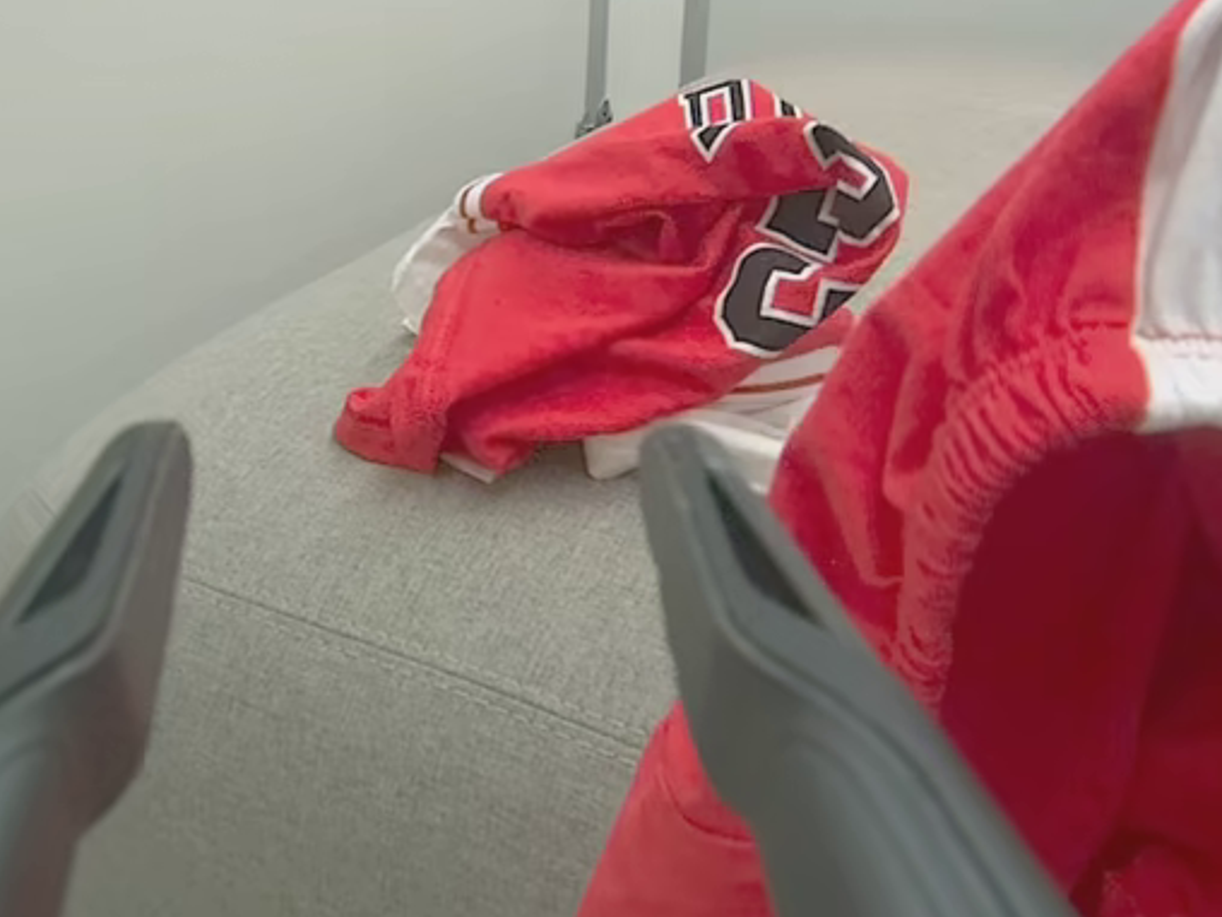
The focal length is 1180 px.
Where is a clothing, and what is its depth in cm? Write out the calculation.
Location: (629, 282)
Edge pixels: (548, 442), (738, 80)
Size in pixels = √((738 - 548)² + (442 - 80)²) = 409 px
Actual size ≈ 14.1 cm
Depth = focal length × actual size / size in pixels = 1180 × 14.1 / 409 = 40.7 cm
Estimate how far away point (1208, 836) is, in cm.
16.1
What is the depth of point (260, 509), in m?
0.422
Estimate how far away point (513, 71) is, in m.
1.316
